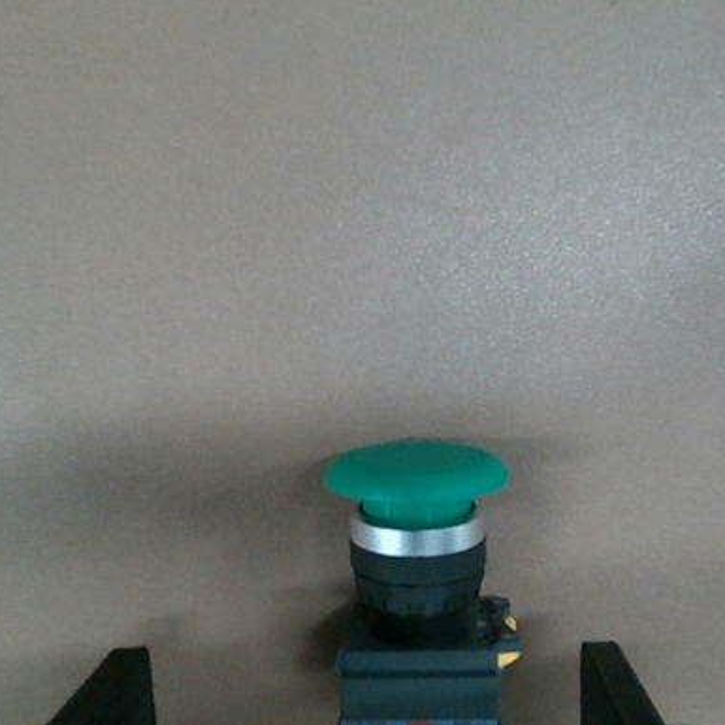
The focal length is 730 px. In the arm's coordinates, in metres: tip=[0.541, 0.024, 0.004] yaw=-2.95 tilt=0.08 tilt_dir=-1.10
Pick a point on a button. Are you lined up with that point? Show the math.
Button: pixel (415, 635)
Spot straight below the gripper: (366, 658)
Error right in the picture ≈ 0.011 m
Error up in the picture ≈ 0.009 m
Picture right, in the arm's axes = (cos(yaw), sin(yaw)) = (cos(-2.95), sin(-2.95)) = (-0.982, -0.190)
Picture up, in the arm's axes = (-sin(yaw), cos(yaw)) = (0.190, -0.982)
Move = error right × picture right + error up × picture up = 0.011 × (-0.982, -0.190) + 0.009 × (0.190, -0.982) = (-0.009, -0.011) m
New position = tip + move = (0.541, 0.024) + (-0.009, -0.011) = (0.532, 0.013) m
Distance to move = √((-0.009)² + (-0.011)²) = 0.014 m
Lined up (within 0.02 m)? 0.014 < 0.02, so yes
